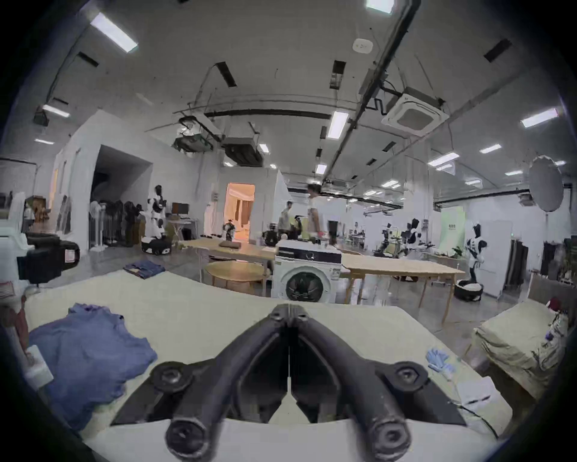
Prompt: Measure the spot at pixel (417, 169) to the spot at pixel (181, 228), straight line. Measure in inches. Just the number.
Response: 336.9

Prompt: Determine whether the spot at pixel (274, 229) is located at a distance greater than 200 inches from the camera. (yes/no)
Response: no

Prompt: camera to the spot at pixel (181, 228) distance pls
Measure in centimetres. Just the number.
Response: 443.5

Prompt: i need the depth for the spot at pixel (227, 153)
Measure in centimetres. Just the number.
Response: 521.9

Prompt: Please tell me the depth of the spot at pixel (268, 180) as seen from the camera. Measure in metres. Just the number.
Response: 6.335

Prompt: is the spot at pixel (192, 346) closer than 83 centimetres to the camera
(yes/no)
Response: yes

